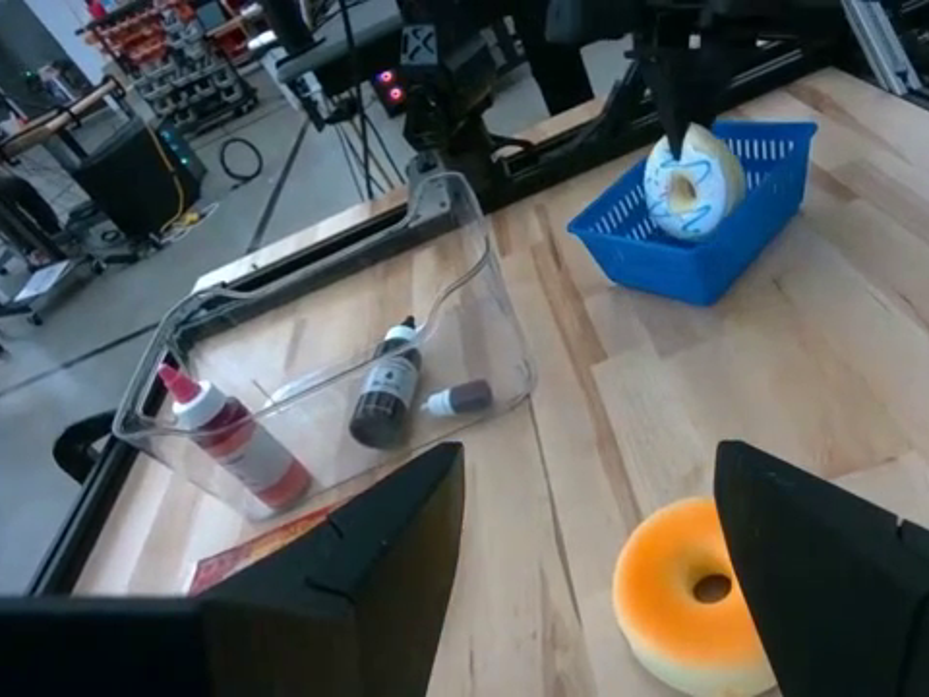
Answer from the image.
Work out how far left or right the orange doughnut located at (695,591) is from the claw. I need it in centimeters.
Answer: 5.7 centimeters to the right or so.
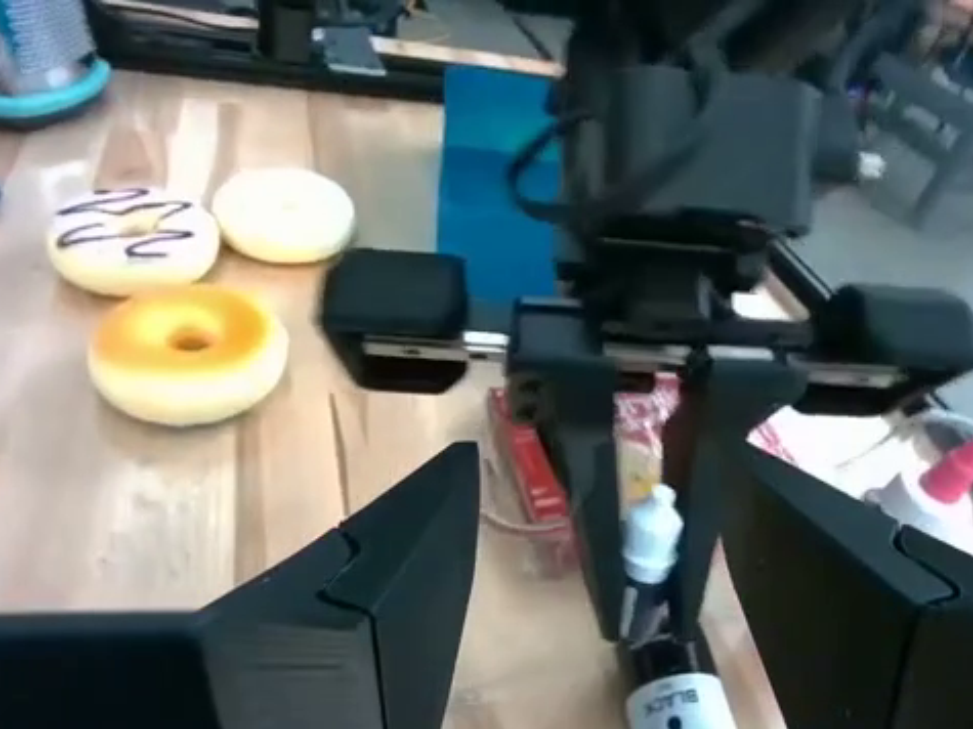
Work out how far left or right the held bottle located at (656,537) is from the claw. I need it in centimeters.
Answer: 1.8 centimeters to the right or so.
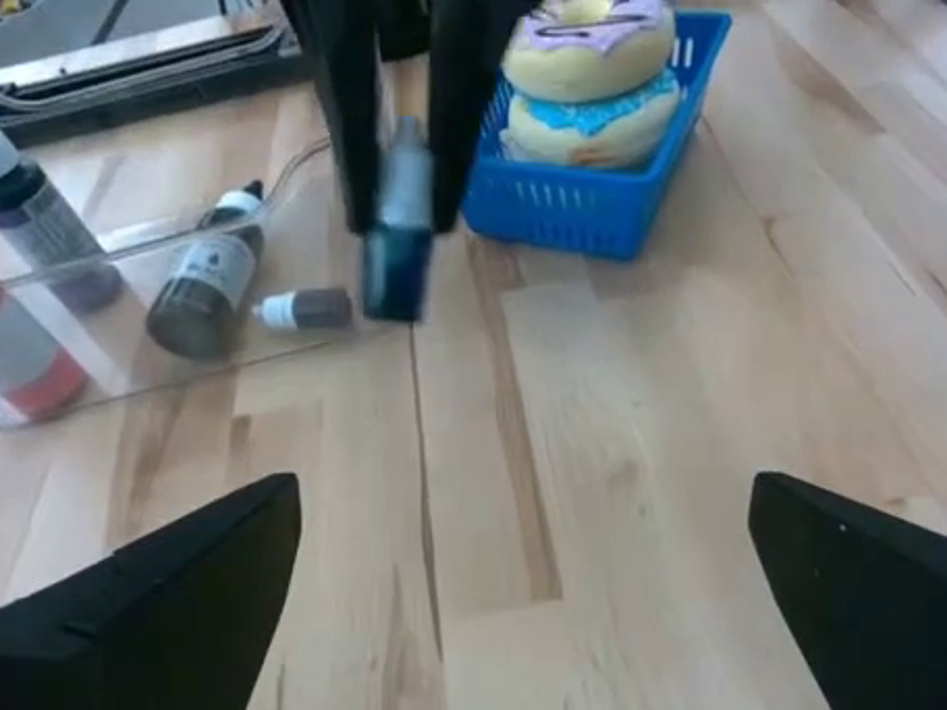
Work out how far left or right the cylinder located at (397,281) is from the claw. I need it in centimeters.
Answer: 2.7 centimeters to the left or so.
